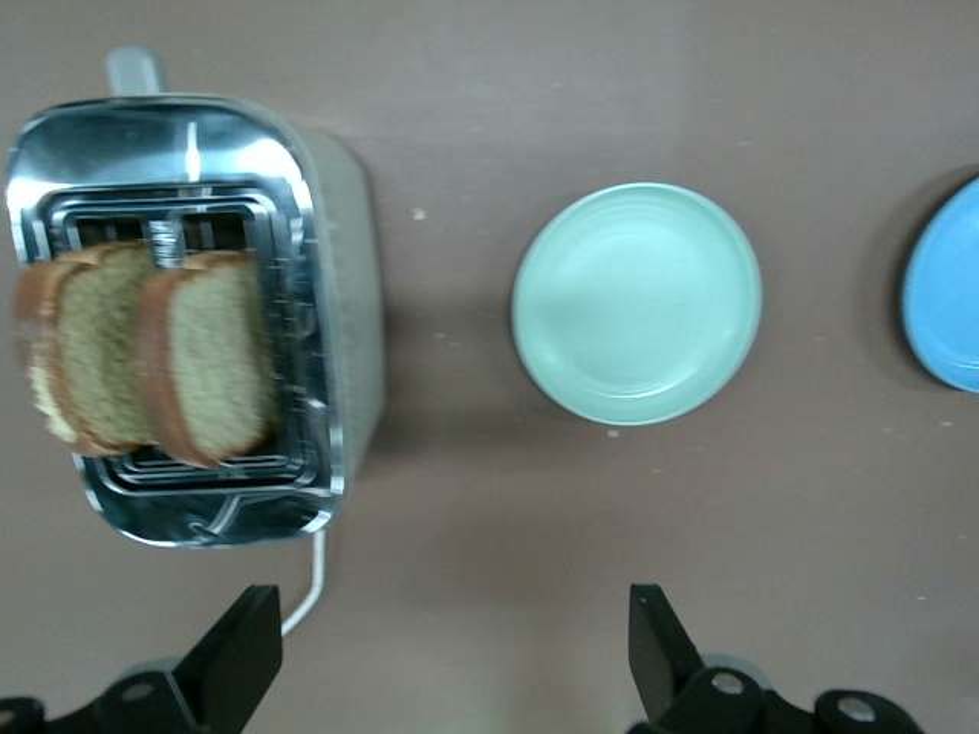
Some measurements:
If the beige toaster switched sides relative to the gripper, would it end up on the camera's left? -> no
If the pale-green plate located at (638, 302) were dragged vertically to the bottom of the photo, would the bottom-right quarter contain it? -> yes
